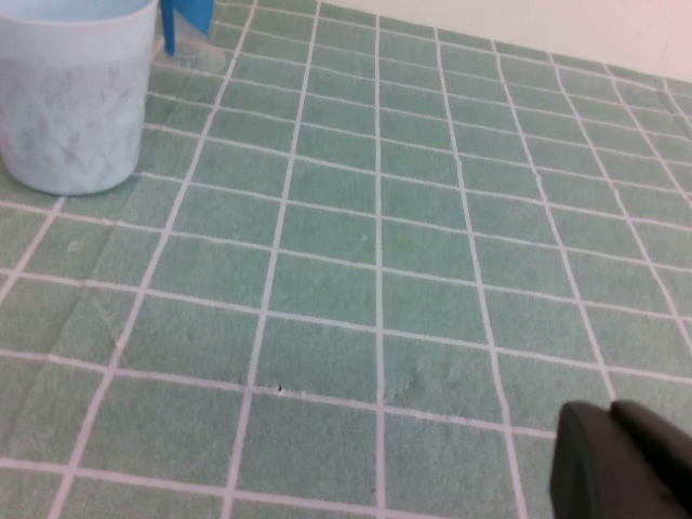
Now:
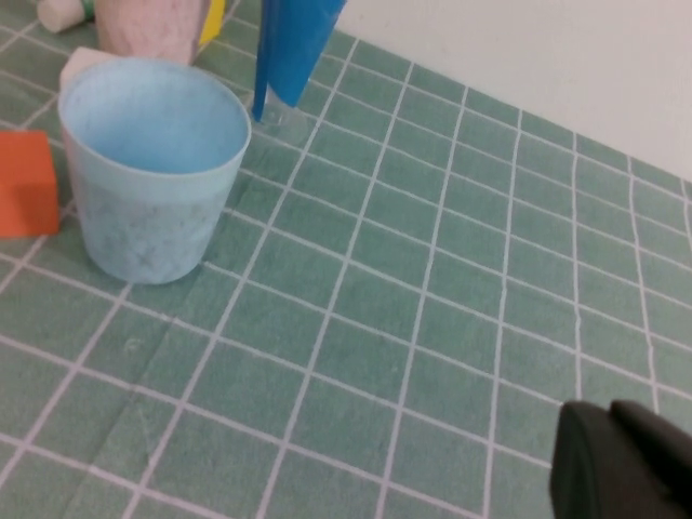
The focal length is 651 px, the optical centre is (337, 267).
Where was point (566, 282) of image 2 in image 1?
[517, 151]
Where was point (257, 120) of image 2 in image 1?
[171, 54]
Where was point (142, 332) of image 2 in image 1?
[84, 236]
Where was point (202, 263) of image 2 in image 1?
[138, 173]
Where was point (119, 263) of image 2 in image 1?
[44, 167]
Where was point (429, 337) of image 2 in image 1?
[394, 209]
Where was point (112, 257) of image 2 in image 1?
[36, 161]
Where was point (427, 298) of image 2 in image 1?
[383, 178]
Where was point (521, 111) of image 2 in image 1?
[436, 29]
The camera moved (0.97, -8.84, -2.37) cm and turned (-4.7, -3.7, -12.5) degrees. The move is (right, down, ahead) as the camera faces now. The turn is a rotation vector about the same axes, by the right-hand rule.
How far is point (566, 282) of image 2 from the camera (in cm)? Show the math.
Match in image 1: (517, 151)
Lens distortion: small
Without the rotation = (517, 151) rotated by (4.7, 3.7, 12.5) degrees = (594, 141)
Shift in y = 141 - 282 = -141 px
Pixels from centre = 141 - 267 = -126 px
Depth = (focal length × move down - pixels from centre × move ahead) / shift = (651 × (-8.84) - (-126) × (-2.37)) / (-141) = (-5754.84 - 298.62) / (-141) = -6053.46 / (-141) = 42.9 cm
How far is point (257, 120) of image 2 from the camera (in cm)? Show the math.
Match in image 1: (171, 54)
Lens distortion: small
Without the rotation = (171, 54) rotated by (4.7, 3.7, 12.5) degrees = (267, -31)
Shift in y = -31 - 120 = -151 px
Pixels from centre = -31 - 267 = -298 px
Depth = (focal length × move down - pixels from centre × move ahead) / shift = (651 × (-8.84) - (-298) × (-2.37)) / (-151) = (-5754.84 - 706.26) / (-151) = -6461.1 / (-151) = 42.8 cm
